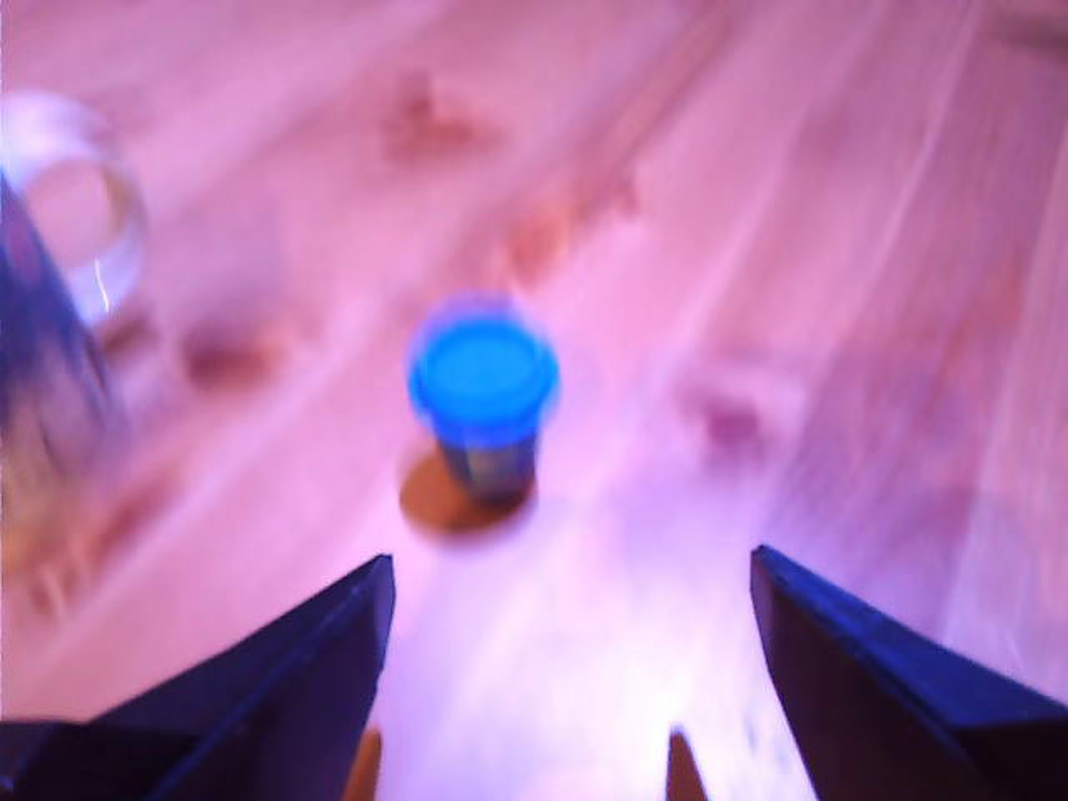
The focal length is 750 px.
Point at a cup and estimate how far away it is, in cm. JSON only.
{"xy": [484, 379], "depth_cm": 17.3}
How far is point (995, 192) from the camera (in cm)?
28.2
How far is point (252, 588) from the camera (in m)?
0.184
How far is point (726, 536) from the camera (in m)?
0.191
